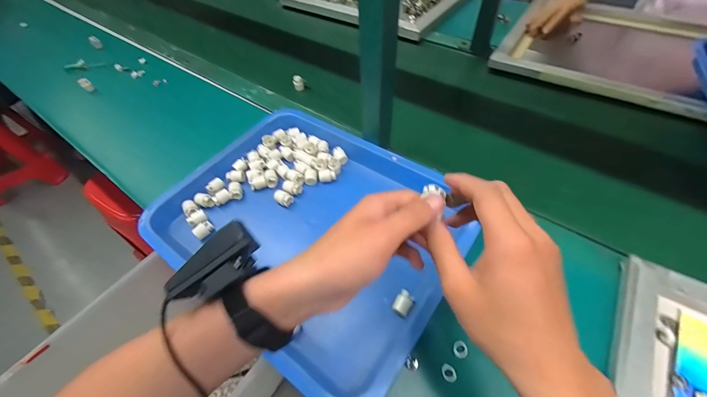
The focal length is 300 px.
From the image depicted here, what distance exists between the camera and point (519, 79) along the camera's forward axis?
697 millimetres

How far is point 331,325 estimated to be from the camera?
0.40 m

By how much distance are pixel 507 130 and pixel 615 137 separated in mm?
210

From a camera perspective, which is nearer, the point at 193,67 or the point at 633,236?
the point at 633,236

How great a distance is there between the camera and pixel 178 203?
0.49 m

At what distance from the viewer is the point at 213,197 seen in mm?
494

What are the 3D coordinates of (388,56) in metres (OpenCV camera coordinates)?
(0.047, -0.190, 0.401)

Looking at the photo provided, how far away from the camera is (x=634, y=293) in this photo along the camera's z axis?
1.175 ft

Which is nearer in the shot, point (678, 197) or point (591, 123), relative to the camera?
point (678, 197)

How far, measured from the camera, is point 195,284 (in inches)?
8.73

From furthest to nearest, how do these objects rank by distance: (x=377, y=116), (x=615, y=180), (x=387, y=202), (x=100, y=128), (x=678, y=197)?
(x=100, y=128), (x=615, y=180), (x=678, y=197), (x=377, y=116), (x=387, y=202)

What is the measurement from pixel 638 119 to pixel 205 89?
3.911 feet

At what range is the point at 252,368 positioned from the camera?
669mm

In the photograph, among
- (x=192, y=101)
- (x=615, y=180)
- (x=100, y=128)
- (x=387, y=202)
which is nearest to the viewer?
(x=387, y=202)

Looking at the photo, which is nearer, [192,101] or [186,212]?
[186,212]

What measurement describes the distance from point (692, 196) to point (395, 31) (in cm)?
62.7

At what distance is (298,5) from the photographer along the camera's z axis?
3.433 feet

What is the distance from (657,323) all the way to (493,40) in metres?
0.78

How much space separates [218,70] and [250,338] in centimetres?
73.8

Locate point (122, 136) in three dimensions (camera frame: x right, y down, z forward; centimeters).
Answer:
(-65.7, -17.6, 85.4)

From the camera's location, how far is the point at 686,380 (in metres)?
0.32

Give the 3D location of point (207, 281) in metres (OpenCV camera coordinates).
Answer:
(-0.108, 0.062, 0.222)

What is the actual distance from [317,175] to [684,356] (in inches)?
20.49
